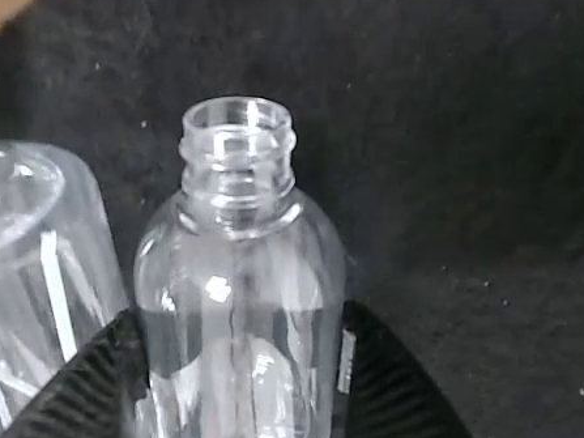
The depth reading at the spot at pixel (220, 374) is 113 millimeters.
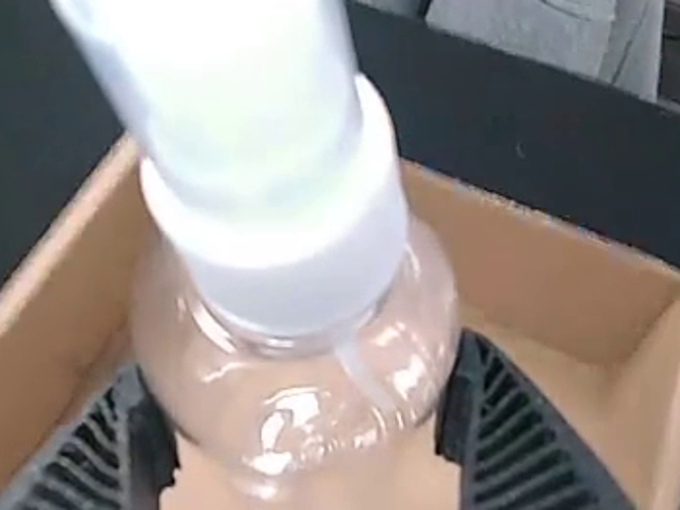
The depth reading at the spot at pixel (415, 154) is 308 millimeters.
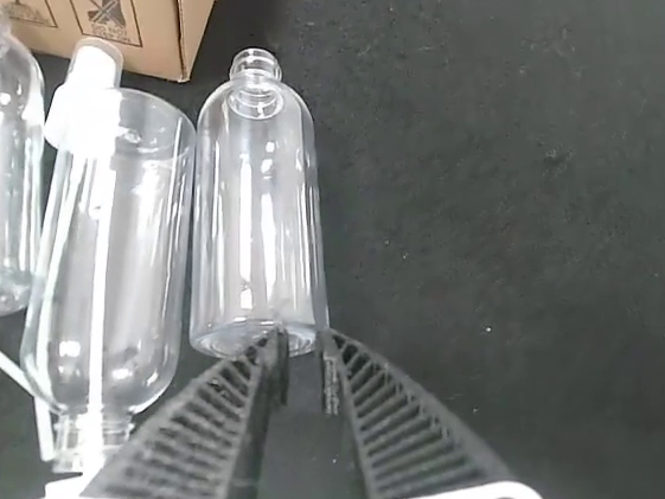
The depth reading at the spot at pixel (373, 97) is 235 millimeters.
